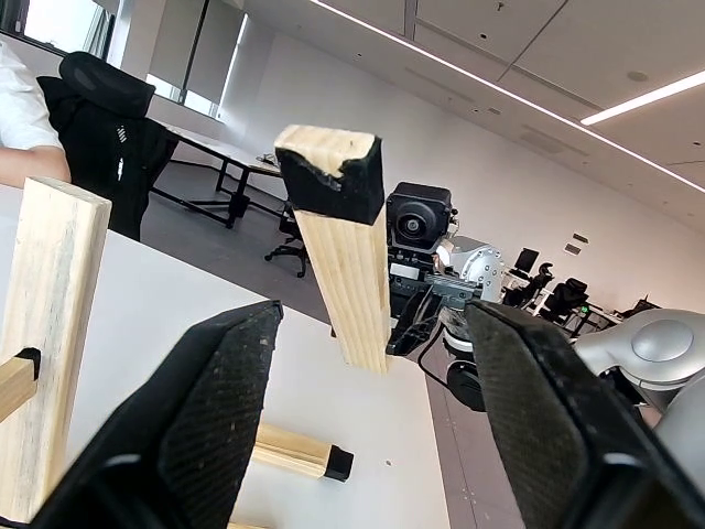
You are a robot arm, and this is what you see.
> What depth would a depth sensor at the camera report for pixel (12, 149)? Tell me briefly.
About 67.8 cm from the camera.
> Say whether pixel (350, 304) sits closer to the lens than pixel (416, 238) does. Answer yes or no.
yes
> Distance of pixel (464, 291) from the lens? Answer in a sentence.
It's 26.6 cm away.
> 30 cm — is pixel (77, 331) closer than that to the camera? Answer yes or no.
yes
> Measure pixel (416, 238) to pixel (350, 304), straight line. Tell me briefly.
About 10.7 cm, straight-line.
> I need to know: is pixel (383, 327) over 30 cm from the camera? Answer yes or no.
no
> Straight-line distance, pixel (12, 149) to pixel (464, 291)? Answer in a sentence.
They're about 95.0 cm apart.
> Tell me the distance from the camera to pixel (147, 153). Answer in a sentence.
It's 108.2 cm away.
